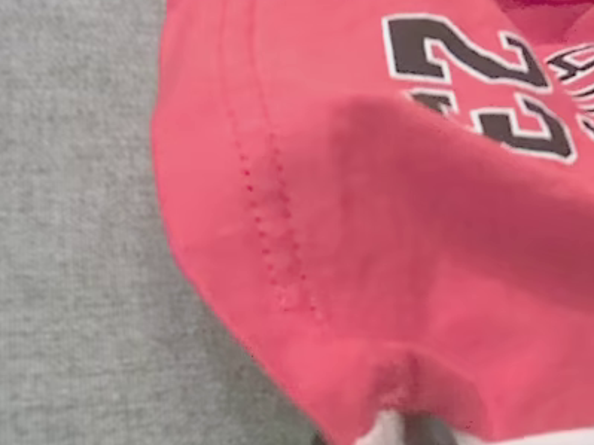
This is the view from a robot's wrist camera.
> Guess how far the surface at (x=24, y=359) is from the lens. Roughly is fine.
4 inches
> Tell me how far into the scene the surface at (x=116, y=198) sits, measured from the camera. Roughly is fine.
5 inches
> Where along the depth axis is the surface at (x=119, y=106), counting from the camera? Roughly is fine.
6 inches
> Guess how far the surface at (x=444, y=407) is from the lens. Roughly is fine.
4 inches
